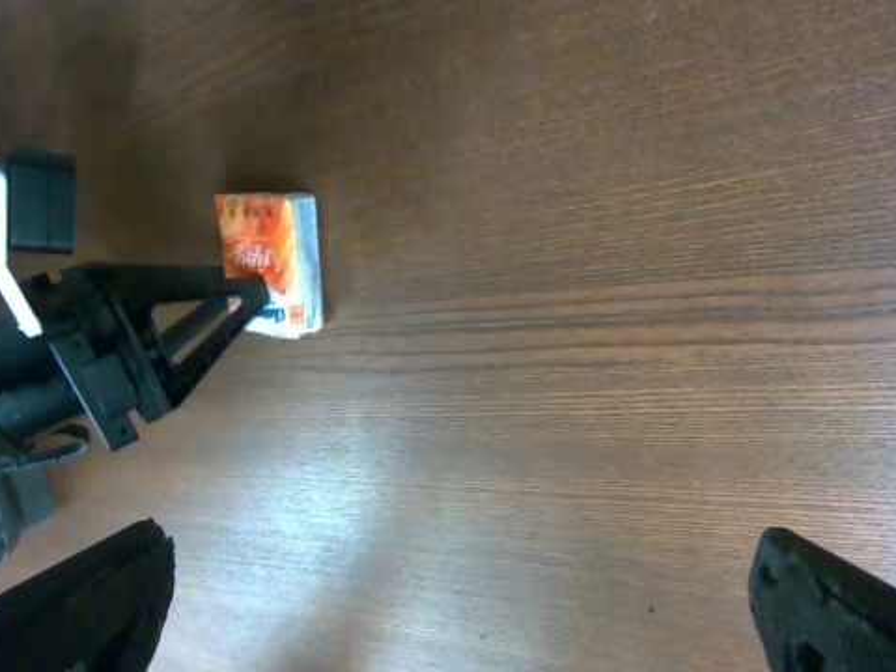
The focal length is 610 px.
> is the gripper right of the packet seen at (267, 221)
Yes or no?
Yes.
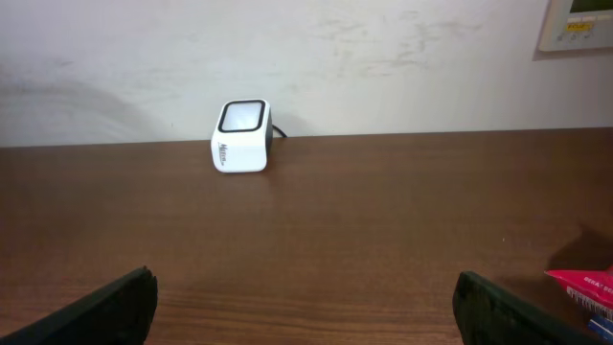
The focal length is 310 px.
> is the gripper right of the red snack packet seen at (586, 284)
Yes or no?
No.
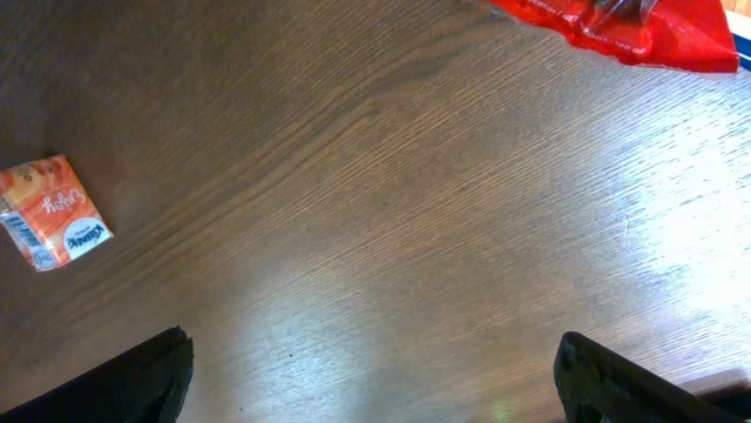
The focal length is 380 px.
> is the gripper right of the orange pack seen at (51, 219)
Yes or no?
Yes.
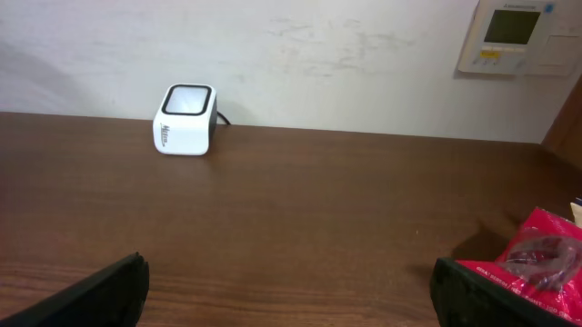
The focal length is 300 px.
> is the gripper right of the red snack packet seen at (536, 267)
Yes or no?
No.
